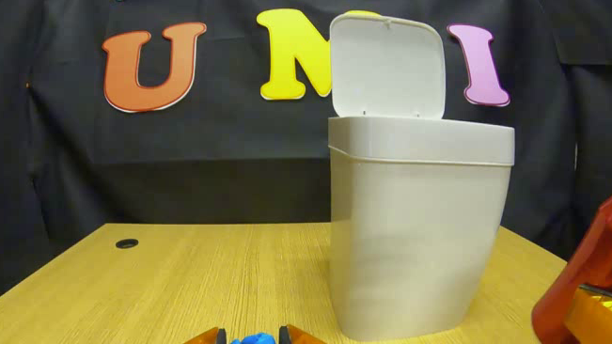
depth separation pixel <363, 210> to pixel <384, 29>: 12.1 cm
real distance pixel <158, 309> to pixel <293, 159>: 47.2 cm
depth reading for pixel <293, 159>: 69.5 cm
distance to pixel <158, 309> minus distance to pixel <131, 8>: -28.6 cm
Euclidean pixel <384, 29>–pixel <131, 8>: 66.7 cm
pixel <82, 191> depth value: 64.8 cm
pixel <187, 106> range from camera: 67.0 cm
